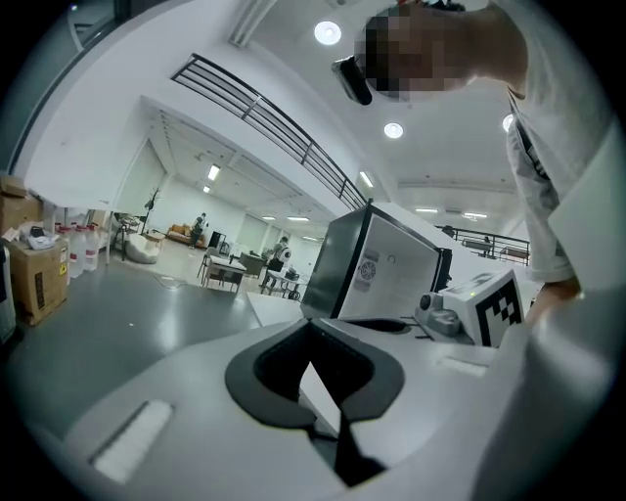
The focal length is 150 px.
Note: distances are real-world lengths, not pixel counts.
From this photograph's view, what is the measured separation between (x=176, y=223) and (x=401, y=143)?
9.07 m

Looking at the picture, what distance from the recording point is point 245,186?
421.9 cm

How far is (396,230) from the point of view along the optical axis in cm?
45.6

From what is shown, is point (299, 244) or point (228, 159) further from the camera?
point (299, 244)

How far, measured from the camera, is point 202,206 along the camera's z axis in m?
5.45

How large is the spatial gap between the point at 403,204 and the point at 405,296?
8.52 metres

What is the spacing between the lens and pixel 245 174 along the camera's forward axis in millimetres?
3393

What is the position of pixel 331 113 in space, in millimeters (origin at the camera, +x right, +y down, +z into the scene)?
(621, -3693, 3222)

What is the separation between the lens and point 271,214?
19.568ft

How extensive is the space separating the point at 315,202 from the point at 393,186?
501.1 centimetres

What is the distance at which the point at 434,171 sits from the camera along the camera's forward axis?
438.4 centimetres

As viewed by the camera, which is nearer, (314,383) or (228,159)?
(314,383)

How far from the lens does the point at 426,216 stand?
692.8 centimetres

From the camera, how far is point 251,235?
20.701 ft

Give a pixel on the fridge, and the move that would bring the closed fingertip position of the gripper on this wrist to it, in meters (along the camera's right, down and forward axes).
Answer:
[391, 263], offset (0.406, 0.030, 0.568)

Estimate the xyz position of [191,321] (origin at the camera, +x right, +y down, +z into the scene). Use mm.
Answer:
(-1227, 781, 1212)

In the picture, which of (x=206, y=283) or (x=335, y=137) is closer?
(x=206, y=283)

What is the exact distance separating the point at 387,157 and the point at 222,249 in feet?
26.33
